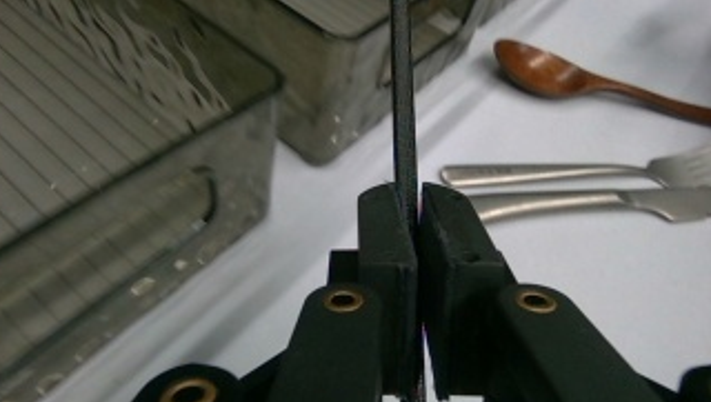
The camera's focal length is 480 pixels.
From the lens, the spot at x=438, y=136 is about 26.5 cm away.
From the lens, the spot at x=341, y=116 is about 21.8 cm away.
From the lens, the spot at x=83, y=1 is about 22.2 cm away.
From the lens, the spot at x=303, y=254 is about 21.2 cm away.
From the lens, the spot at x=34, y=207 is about 20.2 cm away.
